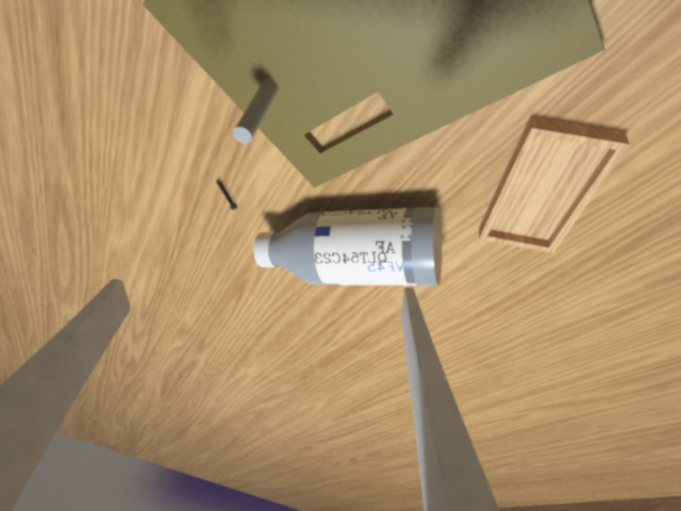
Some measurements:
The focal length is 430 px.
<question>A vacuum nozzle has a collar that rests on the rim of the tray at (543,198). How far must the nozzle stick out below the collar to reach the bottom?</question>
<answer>0.3 in</answer>
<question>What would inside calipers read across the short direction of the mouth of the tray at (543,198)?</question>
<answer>1.8 in</answer>
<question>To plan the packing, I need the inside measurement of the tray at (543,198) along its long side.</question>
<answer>3.6 in</answer>
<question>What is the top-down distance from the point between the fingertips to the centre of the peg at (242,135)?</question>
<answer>1.8 in</answer>
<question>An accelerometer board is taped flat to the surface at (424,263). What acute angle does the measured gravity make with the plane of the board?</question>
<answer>66 degrees</answer>
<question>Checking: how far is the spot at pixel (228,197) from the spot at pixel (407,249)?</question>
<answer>6.3 in</answer>
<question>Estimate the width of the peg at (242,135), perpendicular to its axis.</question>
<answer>0.4 in</answer>
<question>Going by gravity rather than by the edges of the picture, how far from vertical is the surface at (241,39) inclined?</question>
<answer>90 degrees</answer>
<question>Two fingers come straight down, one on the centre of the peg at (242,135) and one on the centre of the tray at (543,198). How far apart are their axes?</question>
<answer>7.6 in</answer>
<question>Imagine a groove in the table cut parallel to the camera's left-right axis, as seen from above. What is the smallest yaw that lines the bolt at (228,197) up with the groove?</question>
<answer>74 degrees</answer>
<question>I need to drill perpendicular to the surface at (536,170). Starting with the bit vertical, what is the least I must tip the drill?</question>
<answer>0 degrees</answer>
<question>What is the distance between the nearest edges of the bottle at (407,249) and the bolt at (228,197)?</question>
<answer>1.2 in</answer>
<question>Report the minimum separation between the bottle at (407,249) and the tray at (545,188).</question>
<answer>1.1 in</answer>
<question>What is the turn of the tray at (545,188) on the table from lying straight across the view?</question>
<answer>87 degrees</answer>
